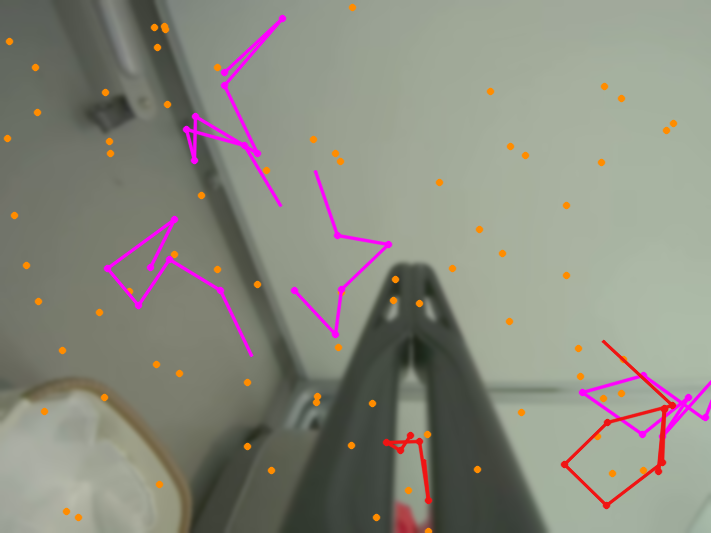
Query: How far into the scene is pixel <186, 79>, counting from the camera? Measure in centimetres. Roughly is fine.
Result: ~57cm
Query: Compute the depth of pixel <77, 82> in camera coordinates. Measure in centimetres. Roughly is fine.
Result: ~48cm
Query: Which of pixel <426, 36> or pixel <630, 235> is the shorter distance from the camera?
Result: pixel <426, 36>
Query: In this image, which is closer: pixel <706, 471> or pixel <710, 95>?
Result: pixel <710, 95>
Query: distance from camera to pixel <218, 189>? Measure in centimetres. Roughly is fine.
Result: ~74cm
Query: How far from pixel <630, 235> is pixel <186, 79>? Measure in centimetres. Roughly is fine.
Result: ~75cm
